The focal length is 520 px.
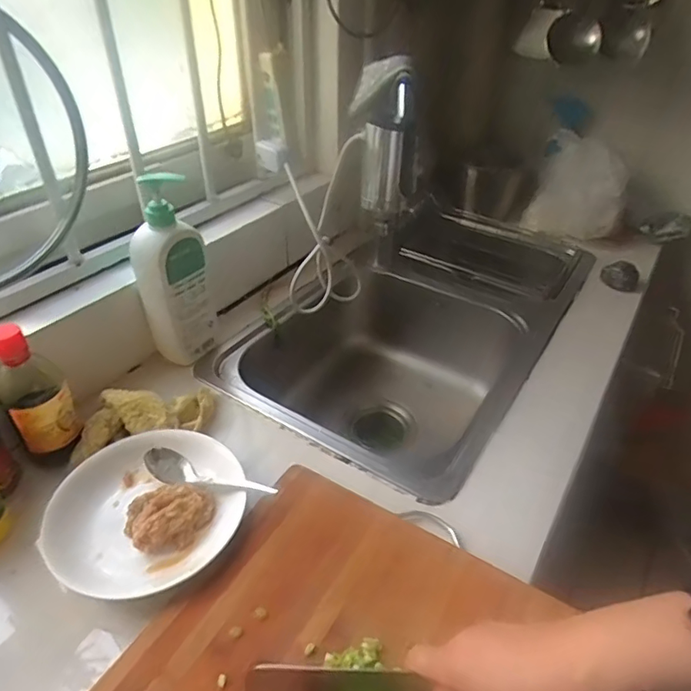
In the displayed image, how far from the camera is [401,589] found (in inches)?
19.94

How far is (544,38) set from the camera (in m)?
0.994

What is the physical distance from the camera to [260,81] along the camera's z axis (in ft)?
2.856

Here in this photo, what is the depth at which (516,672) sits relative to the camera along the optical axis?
338 mm

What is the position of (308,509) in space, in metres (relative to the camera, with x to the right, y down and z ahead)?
(-0.040, 0.177, 0.563)

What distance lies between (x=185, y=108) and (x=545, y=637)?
0.874 meters

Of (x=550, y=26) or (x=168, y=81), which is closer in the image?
(x=168, y=81)

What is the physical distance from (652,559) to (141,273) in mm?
1544

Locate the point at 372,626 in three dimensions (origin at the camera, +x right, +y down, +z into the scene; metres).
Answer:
(0.025, 0.261, 0.484)

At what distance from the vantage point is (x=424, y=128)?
4.234 ft

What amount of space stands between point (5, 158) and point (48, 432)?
35.3 centimetres

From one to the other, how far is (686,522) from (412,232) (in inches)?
45.56

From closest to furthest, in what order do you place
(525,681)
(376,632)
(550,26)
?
(525,681) → (376,632) → (550,26)

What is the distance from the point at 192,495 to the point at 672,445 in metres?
1.319

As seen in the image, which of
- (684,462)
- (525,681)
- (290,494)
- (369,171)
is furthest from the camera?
(684,462)

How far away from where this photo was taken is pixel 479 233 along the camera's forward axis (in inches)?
46.82

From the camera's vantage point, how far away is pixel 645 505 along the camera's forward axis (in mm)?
1484

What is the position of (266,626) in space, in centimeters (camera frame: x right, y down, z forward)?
(-7.2, 25.6, 47.5)

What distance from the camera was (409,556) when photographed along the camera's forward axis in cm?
52.7

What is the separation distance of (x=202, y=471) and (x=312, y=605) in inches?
8.07

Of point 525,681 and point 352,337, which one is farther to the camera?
point 352,337

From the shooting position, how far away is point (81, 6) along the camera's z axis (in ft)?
2.082

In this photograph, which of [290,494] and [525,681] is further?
[290,494]
